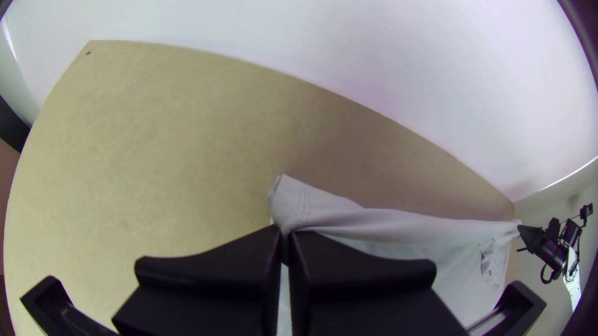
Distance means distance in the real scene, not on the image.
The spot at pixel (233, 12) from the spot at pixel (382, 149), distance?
21.9 cm
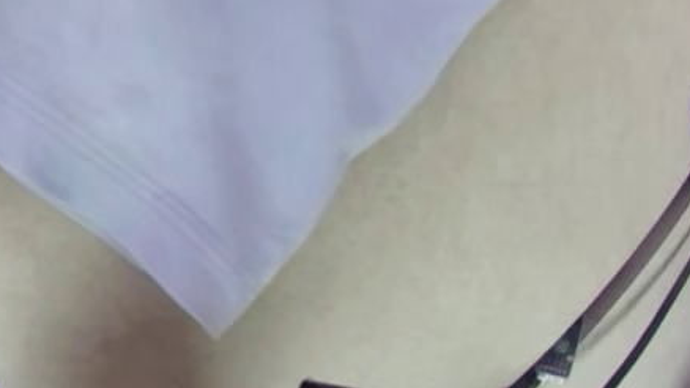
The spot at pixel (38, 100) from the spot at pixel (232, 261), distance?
7.1 cm
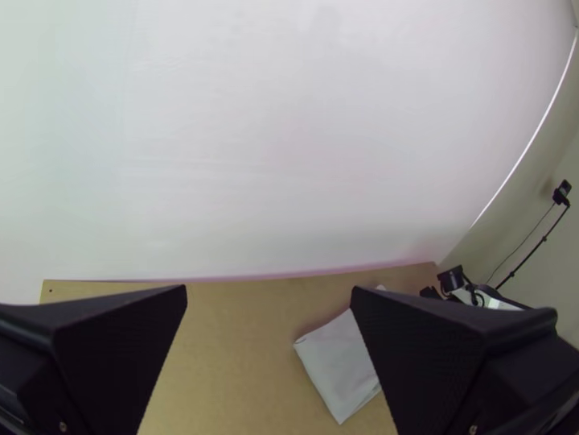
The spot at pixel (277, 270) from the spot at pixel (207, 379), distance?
31.3 cm
